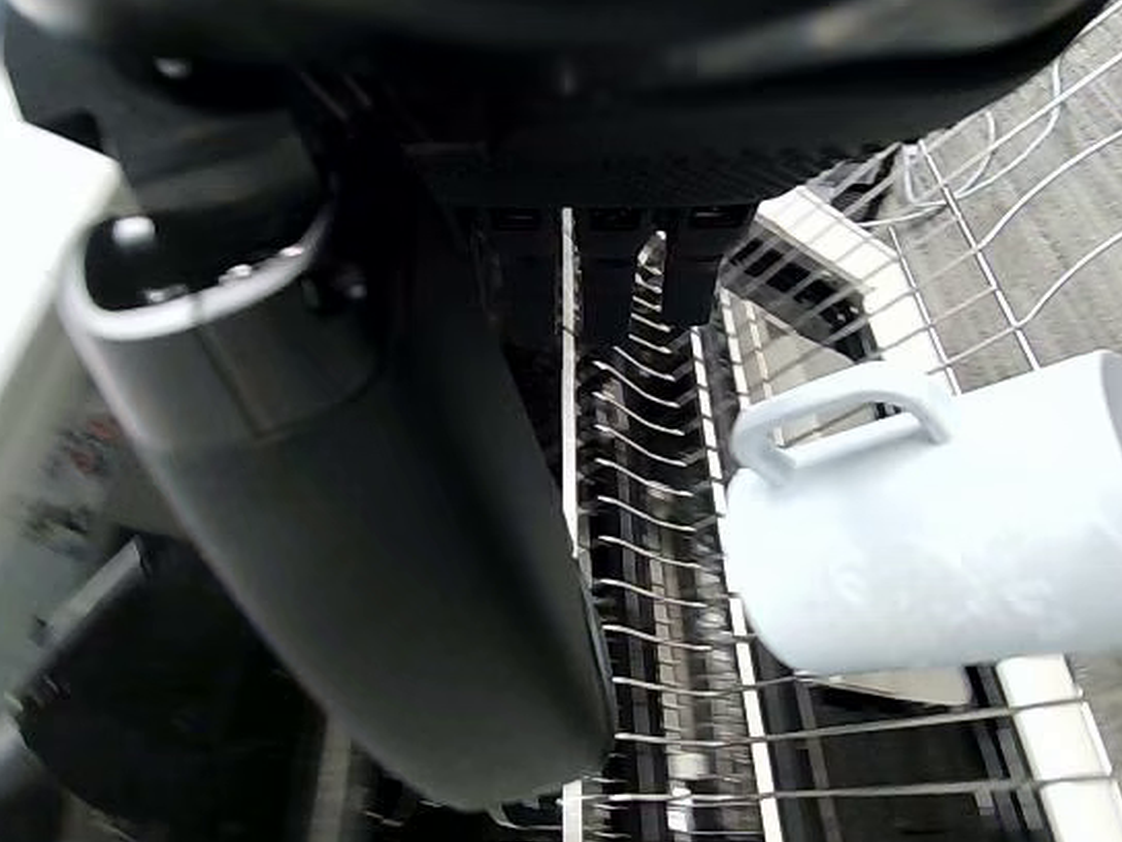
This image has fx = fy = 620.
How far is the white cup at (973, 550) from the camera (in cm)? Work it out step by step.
True size: about 7.5 cm
Edge pixels: (963, 393), (981, 662)
Apparent size = sqrt((981 - 963)^2 + (662 - 393)^2) = 270 px
Depth = focal length * true size / apparent size = 620 * 7.5 / 270 = 17.2 cm
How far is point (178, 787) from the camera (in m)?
0.191
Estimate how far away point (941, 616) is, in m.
0.172
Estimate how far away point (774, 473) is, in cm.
20.1
